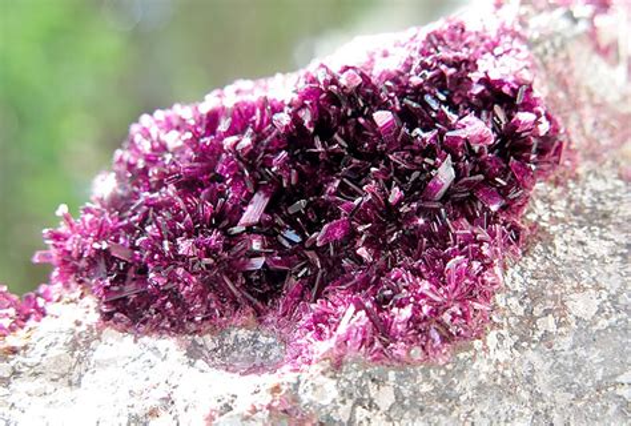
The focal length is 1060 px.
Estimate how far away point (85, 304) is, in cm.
9.8
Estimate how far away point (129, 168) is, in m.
0.10
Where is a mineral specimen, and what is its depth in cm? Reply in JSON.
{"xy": [324, 203], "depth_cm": 9.3}
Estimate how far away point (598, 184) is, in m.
0.10
